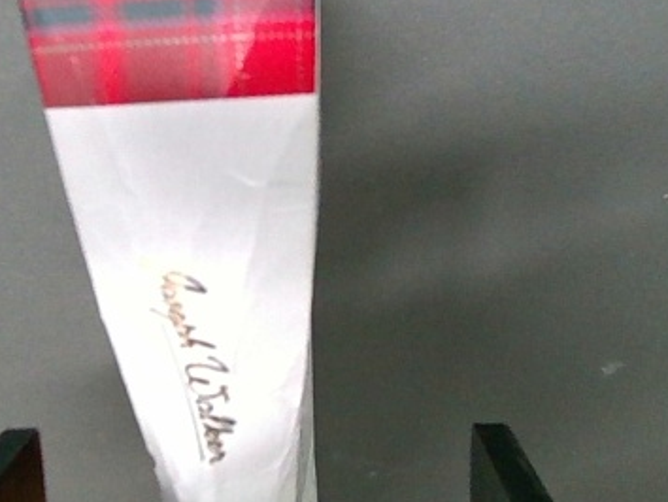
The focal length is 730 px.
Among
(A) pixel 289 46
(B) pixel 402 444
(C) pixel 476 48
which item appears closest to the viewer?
(A) pixel 289 46

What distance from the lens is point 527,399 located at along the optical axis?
0.789 ft

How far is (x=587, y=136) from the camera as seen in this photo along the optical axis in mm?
210

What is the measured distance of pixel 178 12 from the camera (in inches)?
3.76

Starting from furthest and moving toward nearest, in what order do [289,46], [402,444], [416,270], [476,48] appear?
[402,444] > [416,270] > [476,48] > [289,46]

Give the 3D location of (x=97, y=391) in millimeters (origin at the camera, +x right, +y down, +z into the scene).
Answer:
(-77, 45, 237)

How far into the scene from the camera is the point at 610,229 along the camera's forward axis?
0.220 metres

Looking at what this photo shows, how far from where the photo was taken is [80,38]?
9.6cm

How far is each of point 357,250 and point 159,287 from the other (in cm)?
11.5

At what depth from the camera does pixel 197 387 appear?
116 millimetres

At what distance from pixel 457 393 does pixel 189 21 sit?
0.567ft

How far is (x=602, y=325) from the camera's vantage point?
232 mm

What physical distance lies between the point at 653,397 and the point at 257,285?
177 millimetres

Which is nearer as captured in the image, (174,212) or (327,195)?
(174,212)

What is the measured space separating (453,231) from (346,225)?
3.2 cm

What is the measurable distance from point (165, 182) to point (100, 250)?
1.6cm

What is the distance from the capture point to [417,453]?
248mm

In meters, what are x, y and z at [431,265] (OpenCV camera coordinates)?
(0.029, 0.004, 0.224)

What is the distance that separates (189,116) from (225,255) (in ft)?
0.071

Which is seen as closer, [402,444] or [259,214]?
[259,214]

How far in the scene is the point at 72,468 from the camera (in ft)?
0.813

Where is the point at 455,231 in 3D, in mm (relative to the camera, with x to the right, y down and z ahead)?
(36, -6, 220)

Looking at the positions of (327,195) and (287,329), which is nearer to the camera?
(287,329)
